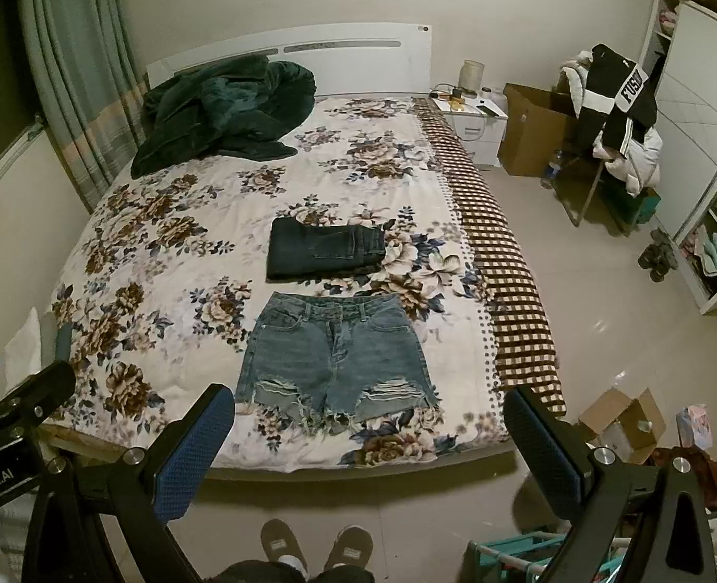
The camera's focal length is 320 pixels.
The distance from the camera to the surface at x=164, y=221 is 104.7cm.
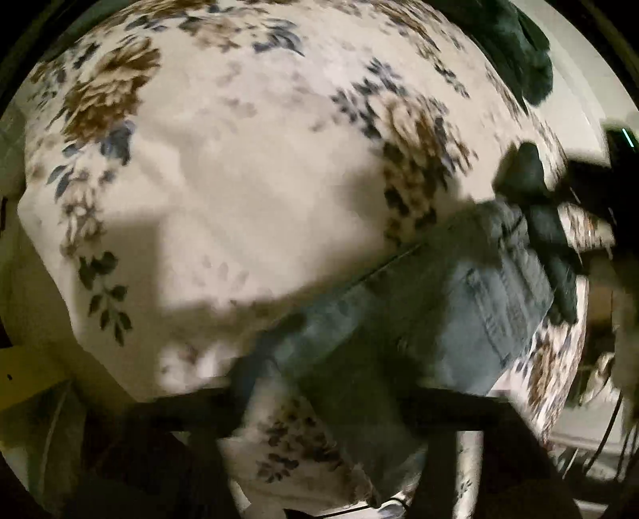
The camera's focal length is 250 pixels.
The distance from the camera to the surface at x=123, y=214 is 13.9cm.
